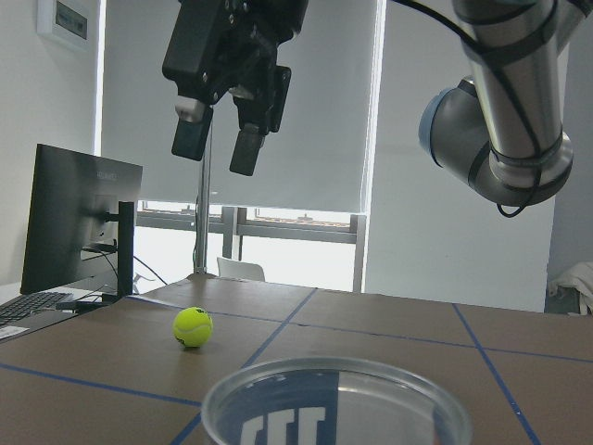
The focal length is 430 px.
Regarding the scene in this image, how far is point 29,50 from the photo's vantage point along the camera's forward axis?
7.457 ft

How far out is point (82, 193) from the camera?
3.410 feet

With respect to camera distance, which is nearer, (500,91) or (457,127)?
(500,91)

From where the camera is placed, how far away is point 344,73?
2560 millimetres

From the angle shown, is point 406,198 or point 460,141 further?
point 406,198

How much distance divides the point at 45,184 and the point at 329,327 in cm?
67.0

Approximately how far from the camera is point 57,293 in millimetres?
1325

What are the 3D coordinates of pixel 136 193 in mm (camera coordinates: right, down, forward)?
(-506, -98, 1362)

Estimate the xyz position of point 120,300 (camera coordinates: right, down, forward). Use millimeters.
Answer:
(-410, 179, 1005)

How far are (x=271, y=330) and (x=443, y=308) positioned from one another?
0.531m

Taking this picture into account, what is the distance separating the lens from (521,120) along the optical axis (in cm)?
40.8

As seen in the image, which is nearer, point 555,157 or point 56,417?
point 555,157

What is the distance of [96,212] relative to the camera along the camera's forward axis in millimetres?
1118

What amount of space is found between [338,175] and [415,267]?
71.2cm

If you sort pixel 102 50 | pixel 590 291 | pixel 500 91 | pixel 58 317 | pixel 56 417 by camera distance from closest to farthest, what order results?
pixel 500 91 < pixel 56 417 < pixel 58 317 < pixel 590 291 < pixel 102 50

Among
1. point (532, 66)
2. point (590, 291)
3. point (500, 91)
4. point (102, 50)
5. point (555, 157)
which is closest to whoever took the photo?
point (532, 66)

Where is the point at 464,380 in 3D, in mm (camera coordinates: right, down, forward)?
(269, 250, 687)

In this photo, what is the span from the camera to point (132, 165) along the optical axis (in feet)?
4.374

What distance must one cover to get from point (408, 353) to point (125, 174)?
94.8 cm

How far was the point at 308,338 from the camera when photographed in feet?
2.750

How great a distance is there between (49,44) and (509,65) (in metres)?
2.722

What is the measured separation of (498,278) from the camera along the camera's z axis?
2453 mm

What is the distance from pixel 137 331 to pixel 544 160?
71.8 centimetres
